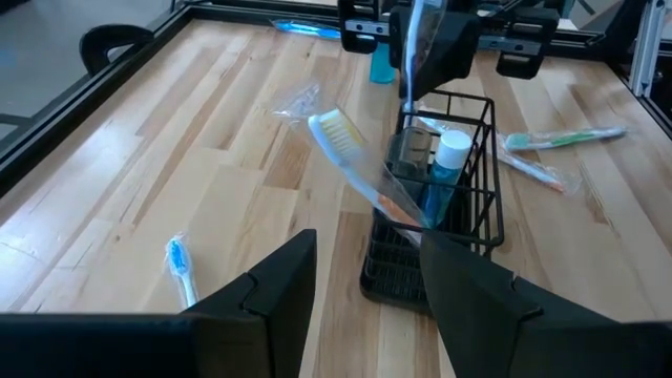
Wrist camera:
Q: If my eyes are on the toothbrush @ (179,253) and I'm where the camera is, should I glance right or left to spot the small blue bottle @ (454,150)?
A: right
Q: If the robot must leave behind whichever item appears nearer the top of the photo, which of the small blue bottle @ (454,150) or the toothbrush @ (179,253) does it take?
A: the toothbrush
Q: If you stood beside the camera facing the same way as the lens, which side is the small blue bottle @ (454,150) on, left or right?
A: right
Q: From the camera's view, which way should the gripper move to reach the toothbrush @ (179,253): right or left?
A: left
